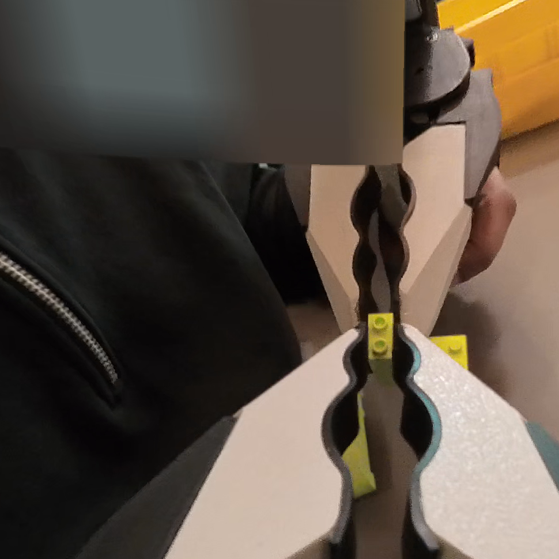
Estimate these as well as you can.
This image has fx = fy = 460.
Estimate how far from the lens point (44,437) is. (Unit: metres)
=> 0.193
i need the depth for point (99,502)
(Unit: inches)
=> 7.8
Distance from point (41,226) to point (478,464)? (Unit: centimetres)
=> 21.5
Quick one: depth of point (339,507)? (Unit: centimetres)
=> 6.9
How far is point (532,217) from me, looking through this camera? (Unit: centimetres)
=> 31.6
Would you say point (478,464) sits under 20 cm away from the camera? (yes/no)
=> Yes
